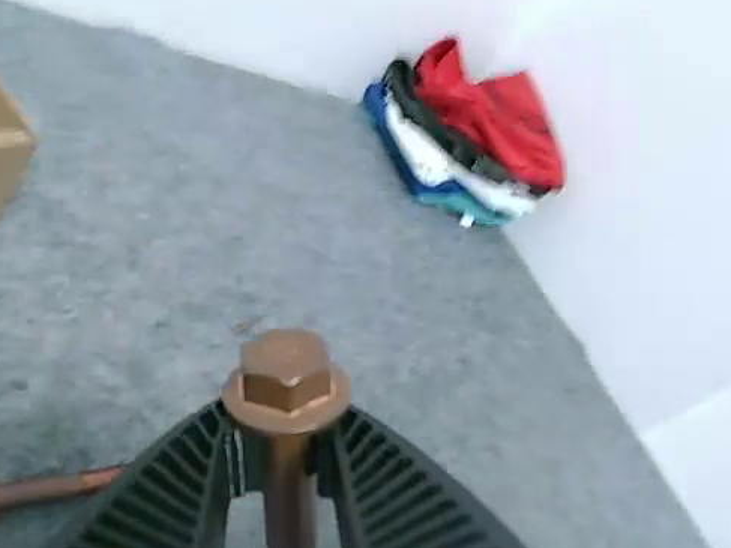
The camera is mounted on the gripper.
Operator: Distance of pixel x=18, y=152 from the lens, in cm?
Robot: The depth is 28.5 centimetres.
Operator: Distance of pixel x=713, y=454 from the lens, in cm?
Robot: The depth is 62.3 centimetres.
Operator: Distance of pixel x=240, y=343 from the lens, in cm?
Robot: The depth is 39.3 centimetres.
